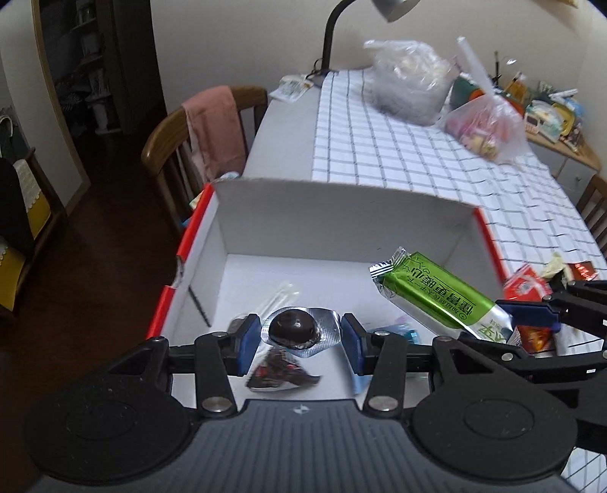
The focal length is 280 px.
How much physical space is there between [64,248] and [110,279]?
0.503 meters

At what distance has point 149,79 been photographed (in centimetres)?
206.7

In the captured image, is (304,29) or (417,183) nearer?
(417,183)

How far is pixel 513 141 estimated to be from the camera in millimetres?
487

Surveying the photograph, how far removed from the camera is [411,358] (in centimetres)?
9.2

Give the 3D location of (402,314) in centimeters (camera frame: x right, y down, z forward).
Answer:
(11.2, 6.9, 29.3)

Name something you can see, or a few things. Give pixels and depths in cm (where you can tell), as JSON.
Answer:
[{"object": "pink towel", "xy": [213, 128], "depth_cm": 65.8}, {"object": "clear stick wrapper", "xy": [279, 298]}, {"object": "foil-cupped chocolate", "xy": [293, 328], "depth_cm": 14.9}, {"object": "open red-and-white box", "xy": [334, 212], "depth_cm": 28.3}]

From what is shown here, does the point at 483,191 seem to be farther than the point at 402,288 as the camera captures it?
Yes

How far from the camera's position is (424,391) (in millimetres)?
235

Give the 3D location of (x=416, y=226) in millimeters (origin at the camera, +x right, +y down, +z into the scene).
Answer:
(124, -28, 286)

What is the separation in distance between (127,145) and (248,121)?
181.0 cm

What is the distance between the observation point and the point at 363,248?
12.57 inches

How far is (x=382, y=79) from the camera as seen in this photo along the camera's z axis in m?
0.580

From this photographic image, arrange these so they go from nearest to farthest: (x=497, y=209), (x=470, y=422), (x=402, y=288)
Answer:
1. (x=470, y=422)
2. (x=402, y=288)
3. (x=497, y=209)

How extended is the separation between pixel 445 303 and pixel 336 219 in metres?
0.148

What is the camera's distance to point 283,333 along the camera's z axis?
14.9 centimetres

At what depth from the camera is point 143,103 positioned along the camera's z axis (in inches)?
83.45

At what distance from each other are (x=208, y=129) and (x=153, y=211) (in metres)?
0.981
